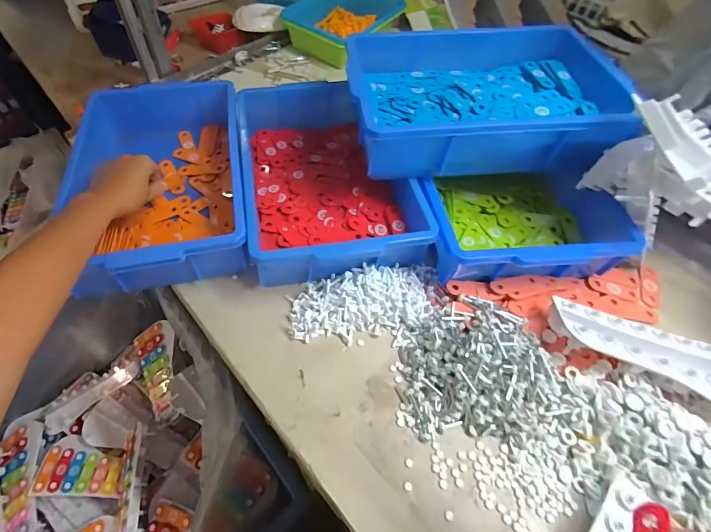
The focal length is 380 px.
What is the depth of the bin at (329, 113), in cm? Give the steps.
Endpoints: (325, 81), (325, 277)
Physical size ≈ 31.4 cm
Apparent size = 277 - 81 = 196 px
Depth = focal length * physical size / apparent size = 380 * 31.4 / 196 = 60.9 cm
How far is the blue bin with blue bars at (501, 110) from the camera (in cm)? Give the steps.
Endpoints: (353, 101), (635, 89)
Physical size ≈ 42.5 cm
Apparent size = sqrt((635 - 353)^2 + (101 - 89)^2) = 282 px
Depth = focal length * physical size / apparent size = 380 * 42.5 / 282 = 57.3 cm
